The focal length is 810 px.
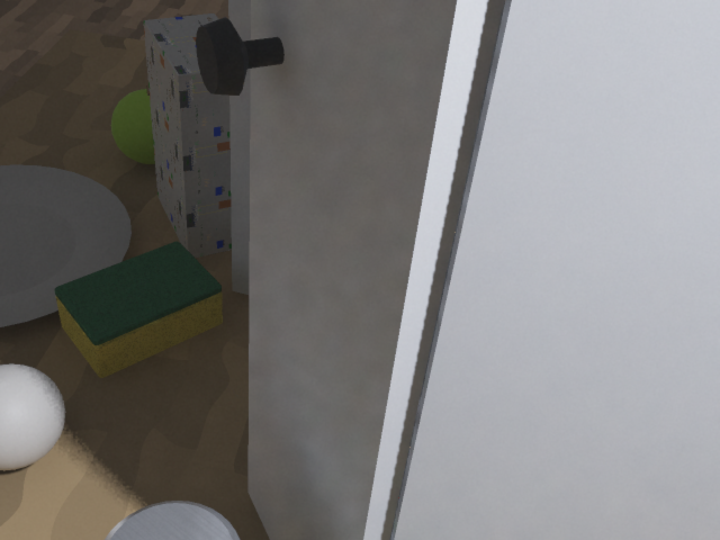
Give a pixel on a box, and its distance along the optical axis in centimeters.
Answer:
[189,136], 62.7 centimeters

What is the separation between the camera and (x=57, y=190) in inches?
29.30

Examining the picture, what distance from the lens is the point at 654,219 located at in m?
0.231

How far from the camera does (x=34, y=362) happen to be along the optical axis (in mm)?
600

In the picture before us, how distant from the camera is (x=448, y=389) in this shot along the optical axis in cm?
28.4

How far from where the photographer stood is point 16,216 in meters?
0.721

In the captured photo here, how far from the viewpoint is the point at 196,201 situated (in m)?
0.669

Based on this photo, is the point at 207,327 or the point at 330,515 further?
the point at 207,327

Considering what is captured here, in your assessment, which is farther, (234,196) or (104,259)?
(104,259)

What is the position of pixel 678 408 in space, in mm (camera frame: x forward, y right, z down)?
(280, 109, 48)

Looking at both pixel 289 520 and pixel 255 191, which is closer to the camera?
pixel 255 191

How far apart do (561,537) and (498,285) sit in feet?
0.460

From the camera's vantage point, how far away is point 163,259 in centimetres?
64.0

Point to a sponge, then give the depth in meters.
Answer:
(138,307), 0.596 meters

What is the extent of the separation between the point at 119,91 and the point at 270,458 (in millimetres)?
589

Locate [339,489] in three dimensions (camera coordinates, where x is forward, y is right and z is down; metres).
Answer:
(0.361, -0.009, 0.097)

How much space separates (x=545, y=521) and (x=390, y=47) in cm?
20.3

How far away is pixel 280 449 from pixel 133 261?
0.263 m

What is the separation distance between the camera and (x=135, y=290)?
2.000 ft
